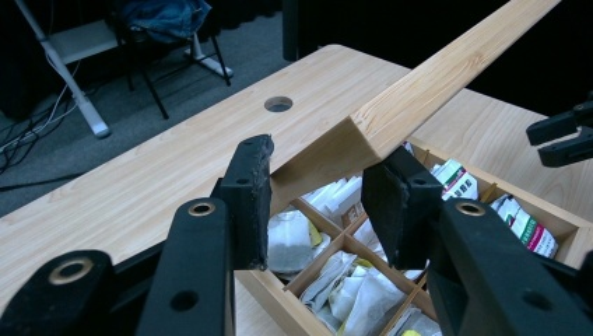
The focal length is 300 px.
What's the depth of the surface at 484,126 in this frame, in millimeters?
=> Estimated at 462 millimeters.
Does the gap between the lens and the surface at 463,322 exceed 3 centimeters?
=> yes
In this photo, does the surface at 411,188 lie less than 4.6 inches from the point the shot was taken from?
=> yes
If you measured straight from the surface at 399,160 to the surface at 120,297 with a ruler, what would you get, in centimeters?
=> Somewhere around 7.8 centimeters.
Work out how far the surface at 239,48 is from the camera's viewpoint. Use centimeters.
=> Its depth is about 221.1 centimeters.
